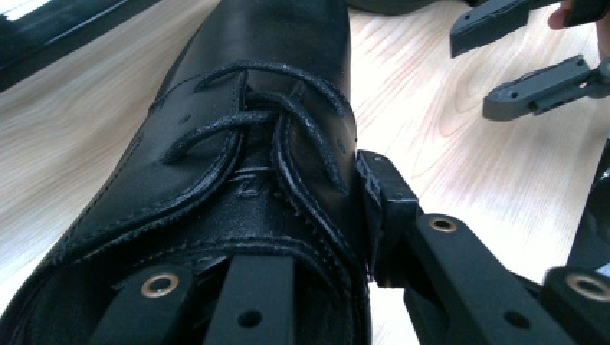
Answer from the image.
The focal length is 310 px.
Please tell me whether the point at (x=449, y=173) or the point at (x=124, y=220) is farther from the camera. The point at (x=449, y=173)
am i right that the point at (x=279, y=144) is further from camera than the point at (x=571, y=219) No
Work out how far the point at (x=258, y=130) is from the camera's viewpoint. Use m. Roughly is fine. 0.08 metres
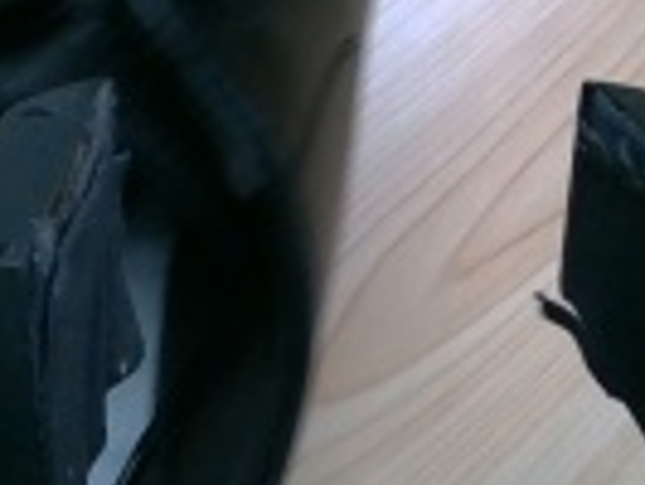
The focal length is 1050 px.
Work out how far the point at (x=574, y=356) is from the camera's viewpoint. Use m. Roughly is fine. 0.23 metres
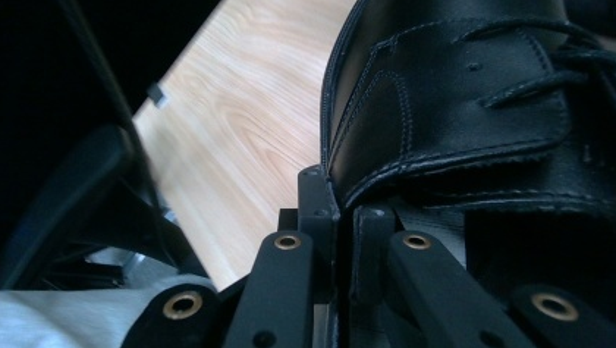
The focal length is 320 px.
Work out how far the point at (x=84, y=220) is from the camera's viewpoint. Use m. Roughly is fine. 0.36 metres
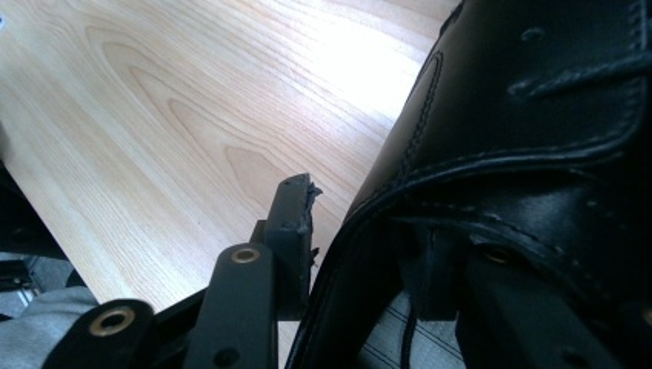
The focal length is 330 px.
Work out how far the point at (x=403, y=325) is from the camera's viewpoint. Use m. Roughly is fine. 0.15 metres
